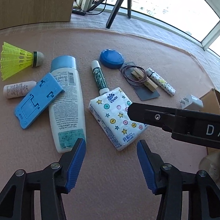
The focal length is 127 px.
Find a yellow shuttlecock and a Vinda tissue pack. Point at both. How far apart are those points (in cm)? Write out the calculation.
Yellow shuttlecock: pixel (14, 59), depth ~ 14.0 cm
Vinda tissue pack: pixel (111, 112), depth ~ 16.3 cm
Gap in the image plane ~ 16.6 cm
Depth gap = 16.3 - 14.0 = 2.3 cm
Distance = sqrt(gap in the image plane**2 + depth gap**2) = sqrt(16.6**2 + 2.3**2) = 16.8 cm
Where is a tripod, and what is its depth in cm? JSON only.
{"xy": [121, 2], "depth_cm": 28.7}
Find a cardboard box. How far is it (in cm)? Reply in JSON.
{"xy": [219, 99], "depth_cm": 28.2}
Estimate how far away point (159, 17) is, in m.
0.50
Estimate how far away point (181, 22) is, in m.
0.54
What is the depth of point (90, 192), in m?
0.13
